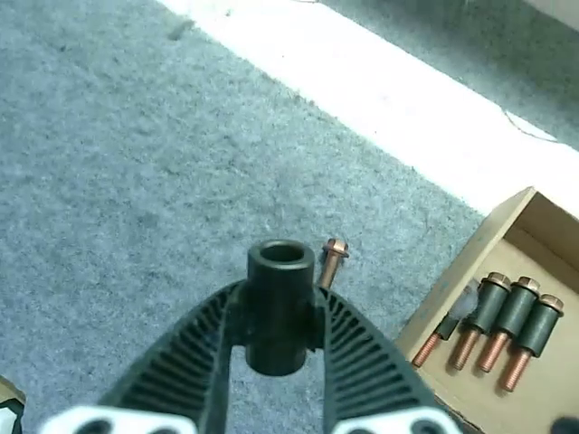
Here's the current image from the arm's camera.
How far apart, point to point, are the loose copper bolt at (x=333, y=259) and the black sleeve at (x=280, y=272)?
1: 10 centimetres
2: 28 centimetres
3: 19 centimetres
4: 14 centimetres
3
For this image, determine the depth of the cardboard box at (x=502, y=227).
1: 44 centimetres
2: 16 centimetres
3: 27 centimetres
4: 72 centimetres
3
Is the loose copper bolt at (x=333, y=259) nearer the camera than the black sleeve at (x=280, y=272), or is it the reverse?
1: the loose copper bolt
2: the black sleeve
2
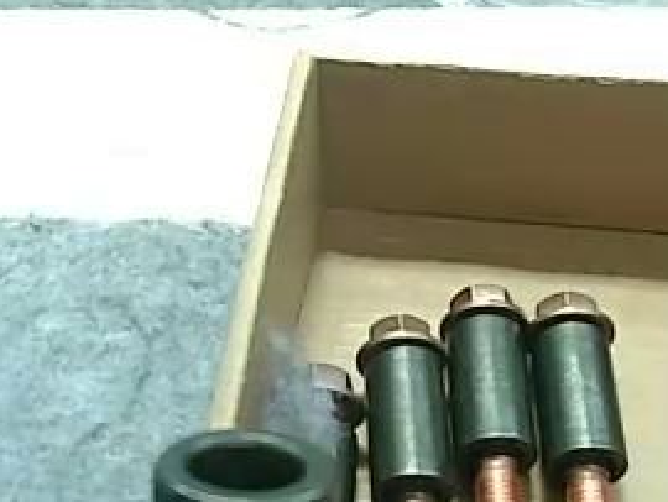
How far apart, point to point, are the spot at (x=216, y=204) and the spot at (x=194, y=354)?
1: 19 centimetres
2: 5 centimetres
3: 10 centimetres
2
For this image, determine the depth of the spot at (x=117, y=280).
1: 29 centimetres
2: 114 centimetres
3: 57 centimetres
1
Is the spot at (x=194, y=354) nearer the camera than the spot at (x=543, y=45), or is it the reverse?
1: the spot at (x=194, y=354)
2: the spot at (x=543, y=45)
1
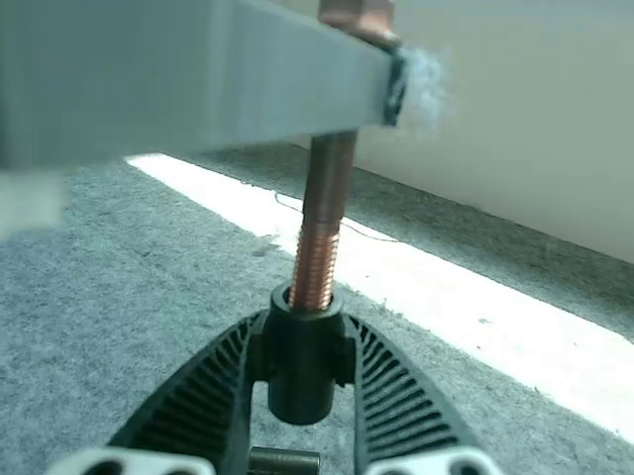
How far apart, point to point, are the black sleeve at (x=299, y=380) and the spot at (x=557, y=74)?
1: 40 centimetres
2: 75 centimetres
1
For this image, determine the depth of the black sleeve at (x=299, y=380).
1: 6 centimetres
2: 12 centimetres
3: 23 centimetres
2
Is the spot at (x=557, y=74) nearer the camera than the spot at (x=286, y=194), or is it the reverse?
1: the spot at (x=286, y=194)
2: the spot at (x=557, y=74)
2
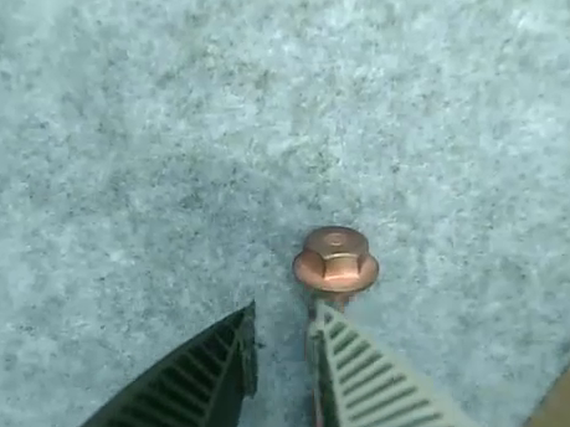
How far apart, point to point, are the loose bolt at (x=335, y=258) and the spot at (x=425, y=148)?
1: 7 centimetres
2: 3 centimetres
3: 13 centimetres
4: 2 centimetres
2
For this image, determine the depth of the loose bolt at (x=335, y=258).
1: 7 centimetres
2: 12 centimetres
2
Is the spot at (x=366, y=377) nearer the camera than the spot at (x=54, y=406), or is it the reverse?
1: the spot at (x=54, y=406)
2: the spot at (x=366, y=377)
2
